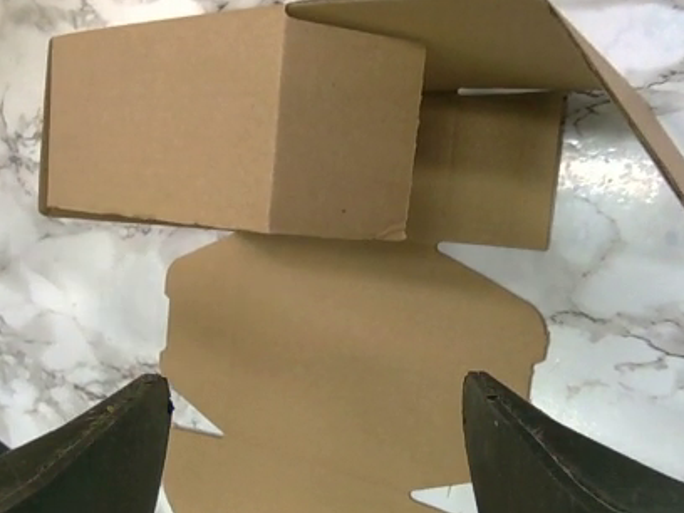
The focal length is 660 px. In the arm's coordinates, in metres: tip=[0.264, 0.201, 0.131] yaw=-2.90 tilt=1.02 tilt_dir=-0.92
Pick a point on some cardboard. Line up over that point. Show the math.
Cardboard: pixel (262, 118)
Where the gripper would land: (496, 359)
Offset right in the picture ≈ -0.023 m
Offset up in the picture ≈ 0.069 m
Picture right, in the arm's axes = (cos(yaw), sin(yaw)) = (cos(-2.90), sin(-2.90)) = (-0.971, -0.239)
Picture up, in the arm's axes = (-sin(yaw), cos(yaw)) = (0.239, -0.971)
Move = offset right × picture right + offset up × picture up = -0.023 × (-0.971, -0.239) + 0.069 × (0.239, -0.971) = (0.039, -0.062) m
Target = tip + move = (0.264, 0.201) + (0.039, -0.062) = (0.303, 0.139) m
Length of the move = √(0.039² + (-0.062)²) = 0.073 m
Lined up before the move (within 0.02 m)? 0.073 ≥ 0.02, so no
